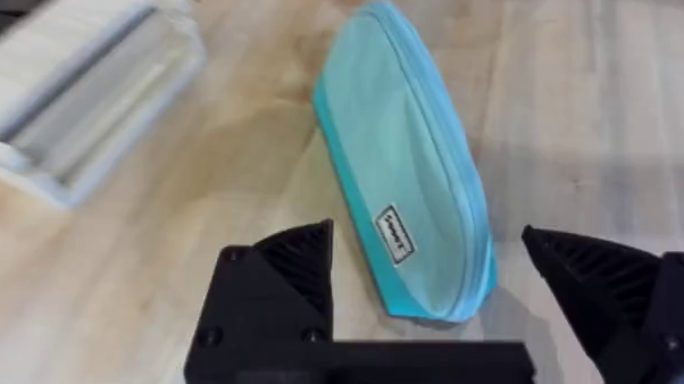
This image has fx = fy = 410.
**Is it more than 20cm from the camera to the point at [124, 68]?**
yep

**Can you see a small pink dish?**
nope

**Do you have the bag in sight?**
yep

